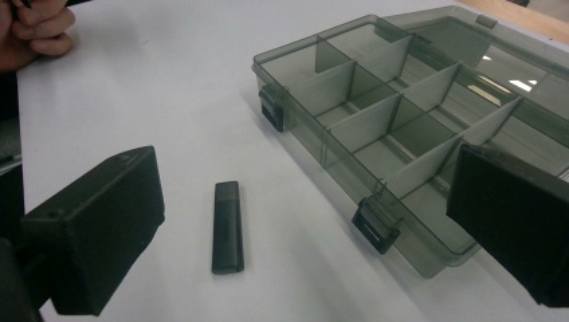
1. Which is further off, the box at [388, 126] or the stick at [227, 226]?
The box.
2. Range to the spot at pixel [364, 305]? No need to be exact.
16 centimetres.
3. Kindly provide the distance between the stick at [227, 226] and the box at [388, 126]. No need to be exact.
14 centimetres.
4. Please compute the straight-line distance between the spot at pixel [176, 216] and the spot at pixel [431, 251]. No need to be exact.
15 centimetres.
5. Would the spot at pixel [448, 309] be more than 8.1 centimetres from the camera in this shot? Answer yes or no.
Yes.
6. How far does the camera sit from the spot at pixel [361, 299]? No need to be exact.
16 centimetres.
